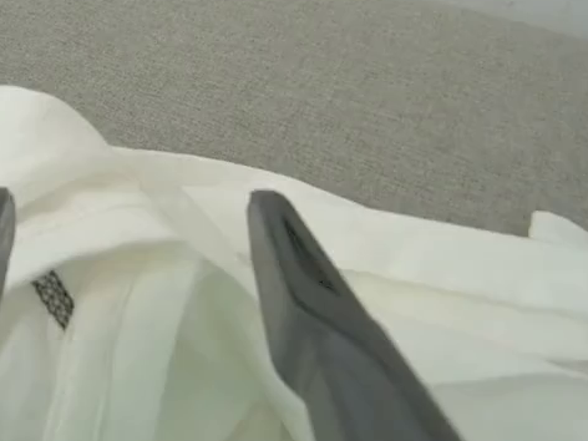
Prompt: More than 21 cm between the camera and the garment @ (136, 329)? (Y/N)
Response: N.

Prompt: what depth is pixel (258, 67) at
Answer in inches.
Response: Approximately 12.3 in.

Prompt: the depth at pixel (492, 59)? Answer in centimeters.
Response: Close to 34.2 cm.

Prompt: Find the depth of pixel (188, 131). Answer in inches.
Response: The camera is 11.1 in from pixel (188, 131).

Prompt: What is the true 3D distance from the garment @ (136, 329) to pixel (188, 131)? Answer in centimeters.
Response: Somewhere around 15.6 cm.

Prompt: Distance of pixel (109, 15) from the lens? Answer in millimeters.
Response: Looks like 325 mm.

